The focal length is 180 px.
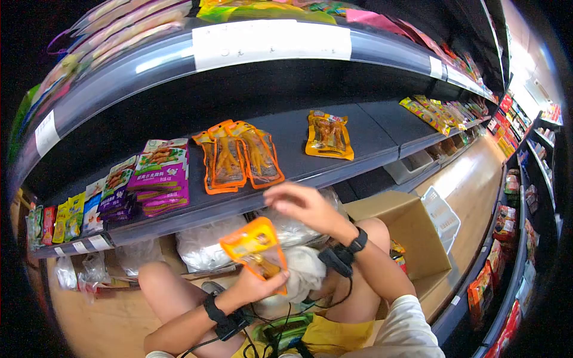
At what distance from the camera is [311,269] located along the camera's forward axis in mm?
274

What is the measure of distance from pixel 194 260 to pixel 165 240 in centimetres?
11.4

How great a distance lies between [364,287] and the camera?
288mm

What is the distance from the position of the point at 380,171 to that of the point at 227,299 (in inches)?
33.19

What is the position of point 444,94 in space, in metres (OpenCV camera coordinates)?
(1.263, -0.632, 0.972)

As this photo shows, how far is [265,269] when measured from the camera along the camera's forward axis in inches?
10.57

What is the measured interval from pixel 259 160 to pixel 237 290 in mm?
274

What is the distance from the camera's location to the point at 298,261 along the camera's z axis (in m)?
0.272

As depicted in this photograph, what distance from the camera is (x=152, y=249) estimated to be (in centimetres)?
50.4

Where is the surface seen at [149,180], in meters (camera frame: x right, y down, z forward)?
(-0.253, 0.013, 0.266)

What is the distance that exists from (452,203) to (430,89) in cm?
85.3

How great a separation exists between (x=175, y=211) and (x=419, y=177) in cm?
120.5

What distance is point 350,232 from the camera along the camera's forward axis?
0.285 metres

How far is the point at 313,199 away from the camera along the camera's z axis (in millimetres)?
289

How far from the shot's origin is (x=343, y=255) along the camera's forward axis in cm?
29.8

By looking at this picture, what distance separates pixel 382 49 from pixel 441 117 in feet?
2.720

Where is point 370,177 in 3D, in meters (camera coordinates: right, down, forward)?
(0.394, 0.022, 0.820)

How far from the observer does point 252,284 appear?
0.248m
